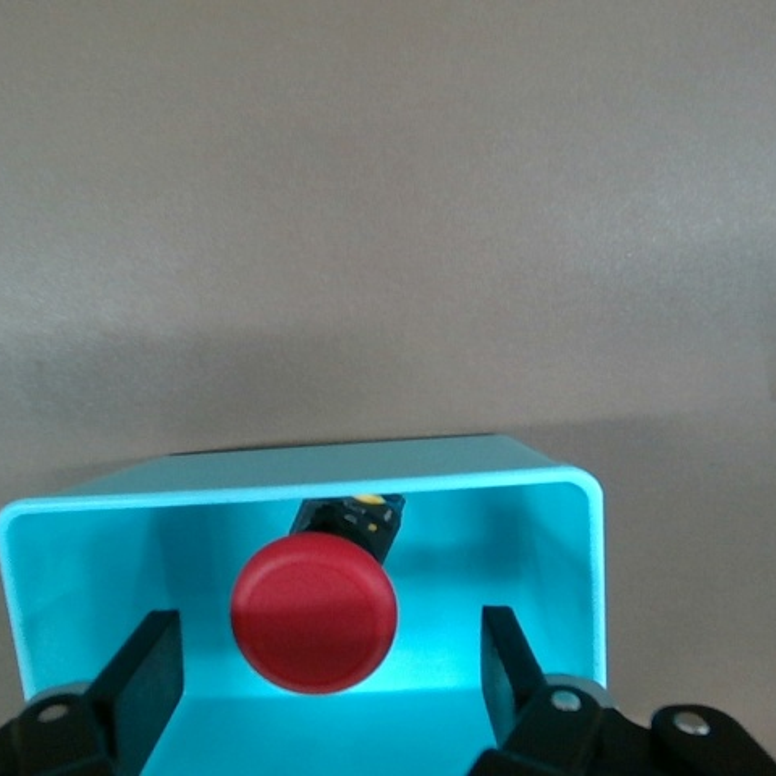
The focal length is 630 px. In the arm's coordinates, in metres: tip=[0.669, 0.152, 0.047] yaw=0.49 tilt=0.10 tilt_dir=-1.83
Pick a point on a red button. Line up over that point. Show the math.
Red button: at (312, 616)
Where the gripper would land: (332, 631)
Gap right in the image ≈ -0.002 m
Gap up in the image ≈ 0.016 m
Image right, in the arm's axes = (cos(yaw), sin(yaw)) = (cos(0.49), sin(0.49)) = (0.882, 0.471)
Image up, in the arm's axes = (-sin(yaw), cos(yaw)) = (-0.471, 0.882)
Move = gap right · image right + gap up · image up = -0.002 · (0.882, 0.471) + 0.016 · (-0.471, 0.882) = (-0.009, 0.013) m
New position = tip + move = (0.669, 0.152) + (-0.009, 0.013) = (0.660, 0.165) m
Length of the move = √((-0.009)² + 0.013²) = 0.016 m
Lined up already (within 0.02 m)? 0.016 < 0.02, so yes
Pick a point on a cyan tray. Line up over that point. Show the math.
Cyan tray: at (569, 534)
Where the gripper would land: (332, 631)
Gap right in the image ≈ 0.060 m
Gap up in the image ≈ 0.027 m
Image right, in the arm's axes = (cos(yaw), sin(yaw)) = (cos(0.49), sin(0.49)) = (0.882, 0.471)
Image up, in the arm's axes = (-sin(yaw), cos(yaw)) = (-0.471, 0.882)
Move = gap right · image right + gap up · image up = 0.060 · (0.882, 0.471) + 0.027 · (-0.471, 0.882) = (0.040, 0.052) m
New position = tip + move = (0.669, 0.152) + (0.040, 0.052) = (0.709, 0.204) m
Length of the move = √(0.040² + 0.052²) = 0.066 m
Lined up already (within 0.02 m)? 0.066 ≥ 0.02, so no
